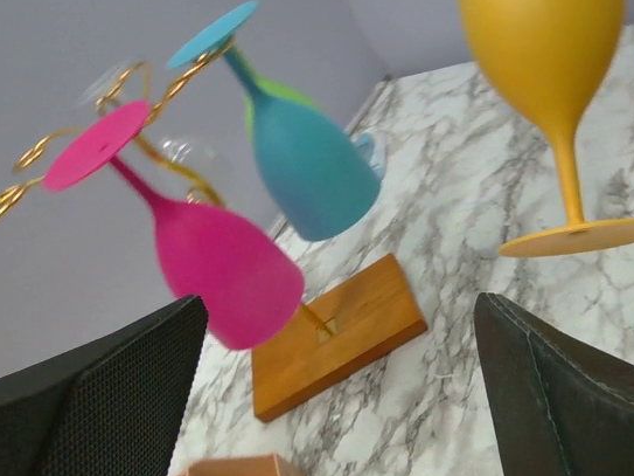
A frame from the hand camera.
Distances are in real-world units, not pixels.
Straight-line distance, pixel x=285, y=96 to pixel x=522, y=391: 319 millimetres.
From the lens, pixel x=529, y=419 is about 100 millimetres away.
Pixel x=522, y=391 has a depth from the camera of 105 millimetres.
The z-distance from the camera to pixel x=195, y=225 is 338 millimetres.
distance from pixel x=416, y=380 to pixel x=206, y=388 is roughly 309 millimetres
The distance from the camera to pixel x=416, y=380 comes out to 481 millimetres.
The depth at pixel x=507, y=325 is 116 millimetres.
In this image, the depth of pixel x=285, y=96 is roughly 384 millimetres.
